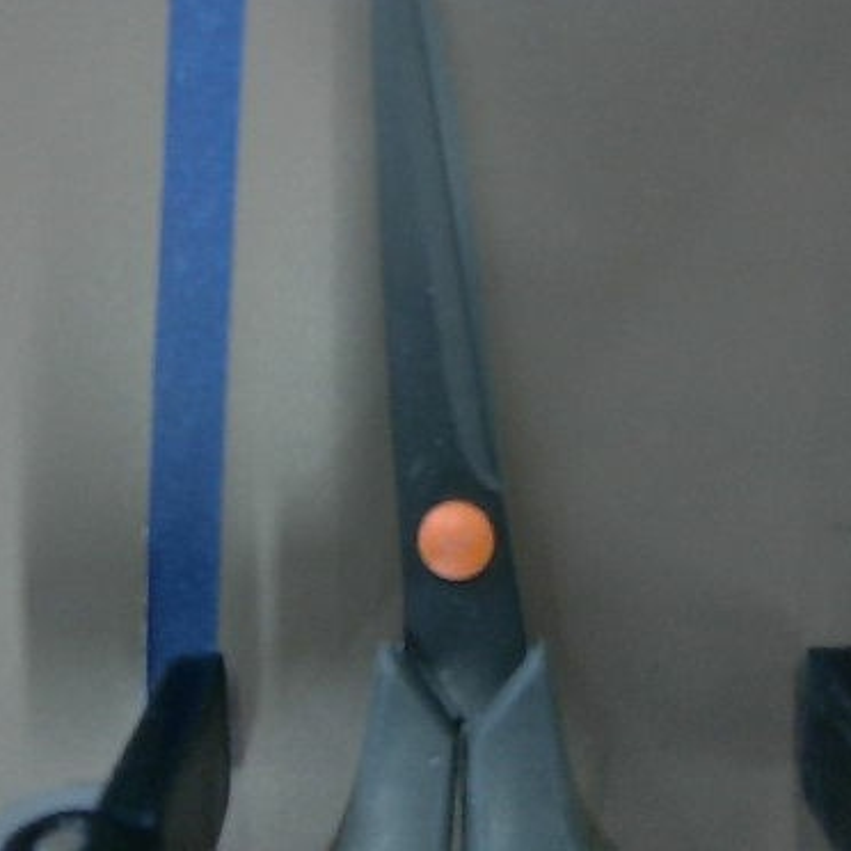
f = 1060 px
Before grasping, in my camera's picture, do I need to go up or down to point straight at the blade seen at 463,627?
Move the hand up.
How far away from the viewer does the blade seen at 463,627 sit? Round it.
About 14 centimetres from the camera.
